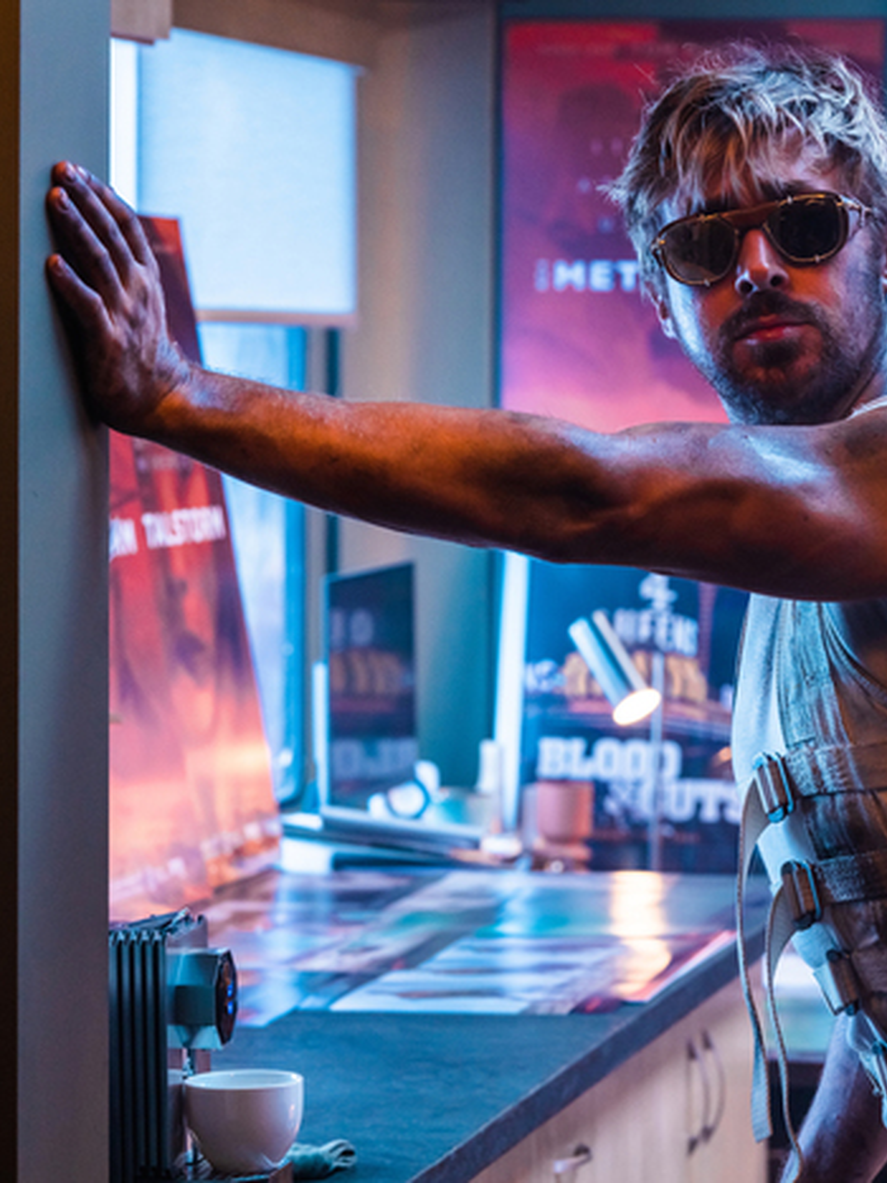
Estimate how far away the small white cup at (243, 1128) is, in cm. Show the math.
Edges: (185, 1121), (301, 1121)
Actual span ≈ 7.8 cm
Apparent span = 301 - 185 = 116 px
Focal length ≈ 5160 px
Depth = focal length * actual span / apparent span = 5160 * 7.8 / 116 = 347.0 cm
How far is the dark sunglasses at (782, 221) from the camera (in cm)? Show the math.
Edges: (651, 255), (875, 213)
Actual span ≈ 15.0 cm
Apparent span = sqrt((875 - 651)^2 + (255 - 213)^2) = 228 px
Depth = focal length * actual span / apparent span = 5160 * 15.0 / 228 = 339.5 cm
